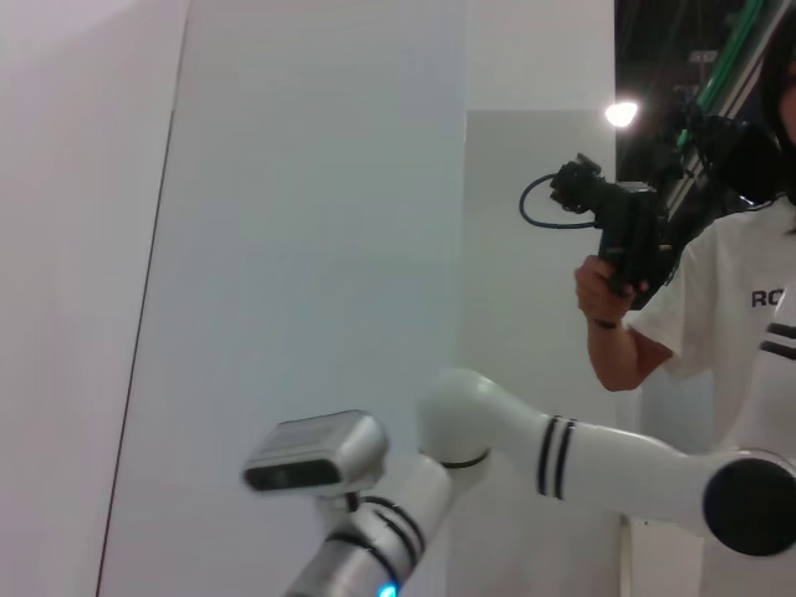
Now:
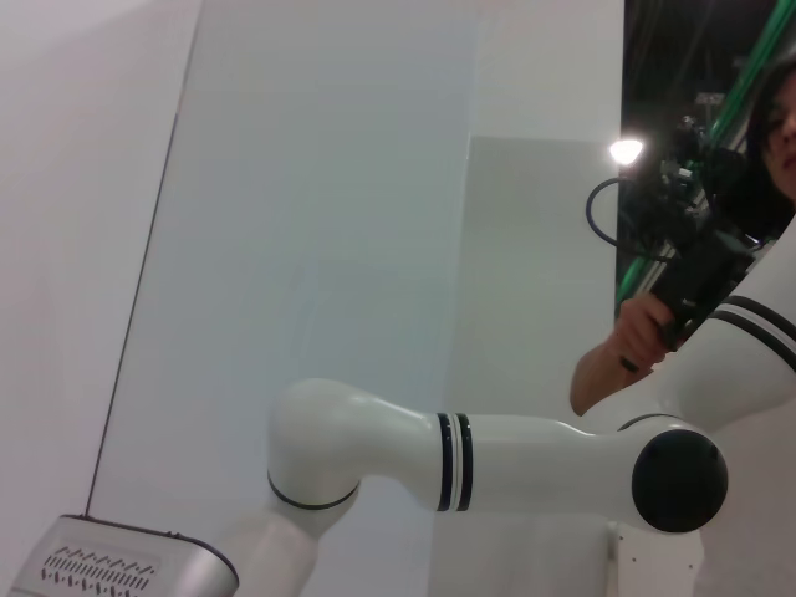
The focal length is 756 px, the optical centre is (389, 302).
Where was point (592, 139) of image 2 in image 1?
[586, 106]
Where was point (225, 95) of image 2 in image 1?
[217, 92]
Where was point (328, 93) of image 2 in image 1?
[320, 84]
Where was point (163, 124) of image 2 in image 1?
[157, 127]
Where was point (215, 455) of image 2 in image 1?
[232, 452]
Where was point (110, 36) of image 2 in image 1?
[98, 43]
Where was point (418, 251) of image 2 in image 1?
[419, 238]
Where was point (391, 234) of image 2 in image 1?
[391, 222]
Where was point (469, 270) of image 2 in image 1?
[471, 247]
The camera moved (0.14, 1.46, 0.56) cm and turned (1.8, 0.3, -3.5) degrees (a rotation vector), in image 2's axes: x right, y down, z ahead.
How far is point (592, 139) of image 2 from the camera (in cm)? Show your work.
In image 1: (586, 106)
Lens distortion: small
Without the rotation = (586, 106) rotated by (-1.8, -0.3, 3.5) degrees = (591, 144)
Parallax in y = 144 - 139 = 5 px, too small to triangulate
Depth: about 205.9 cm
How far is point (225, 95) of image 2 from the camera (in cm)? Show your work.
In image 1: (217, 92)
Lens distortion: small
Without the rotation = (217, 92) rotated by (-1.8, -0.3, 3.5) degrees = (227, 107)
Parallax in y = 107 - 95 = 12 px
Pixels from centre = 107 - 302 = -195 px
Depth = (focal length * move down - pixels from centre * move ahead) / parallax = (756 * 1.46 - (-195) * 0.56) / 12 = (1103.76 - (-109.2)) / 12 = 1212.96 / 12 = 101.1 cm
